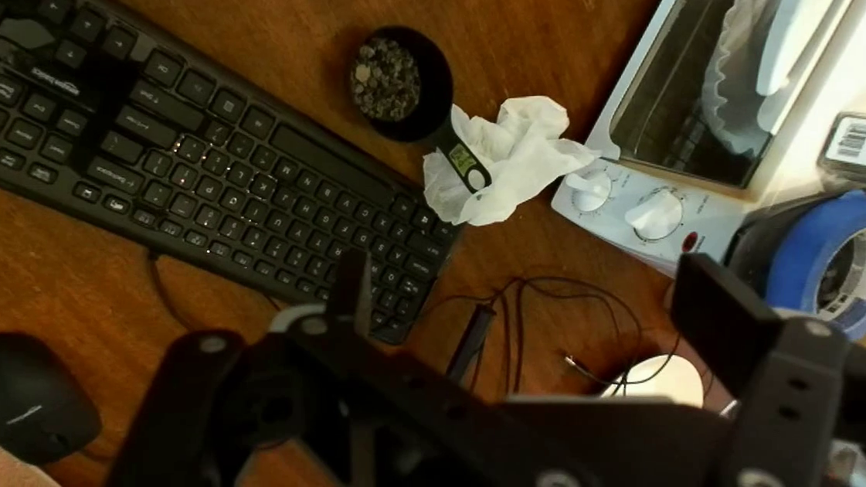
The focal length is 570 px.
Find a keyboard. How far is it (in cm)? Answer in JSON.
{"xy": [77, 109], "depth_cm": 35.9}
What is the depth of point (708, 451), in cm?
8.5
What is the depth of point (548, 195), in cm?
56.4
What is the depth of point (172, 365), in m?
0.101
